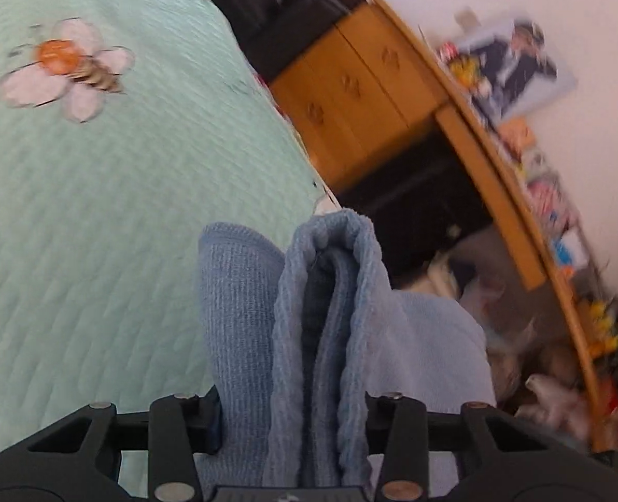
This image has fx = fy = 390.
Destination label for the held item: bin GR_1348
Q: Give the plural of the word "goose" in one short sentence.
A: The plural of "goose" is "geese".
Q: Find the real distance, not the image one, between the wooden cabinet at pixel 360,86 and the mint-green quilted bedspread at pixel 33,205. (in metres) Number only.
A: 1.027
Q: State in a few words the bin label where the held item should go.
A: Bin GR_1348
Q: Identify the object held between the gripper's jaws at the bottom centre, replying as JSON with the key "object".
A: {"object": "folded blue-grey cloth"}
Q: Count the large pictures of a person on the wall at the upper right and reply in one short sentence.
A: There is one large picture of a person on the wall.
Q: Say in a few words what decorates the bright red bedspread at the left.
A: It's mint green, not red; a flower.
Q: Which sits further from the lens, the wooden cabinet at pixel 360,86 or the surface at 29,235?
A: wooden cabinet at pixel 360,86
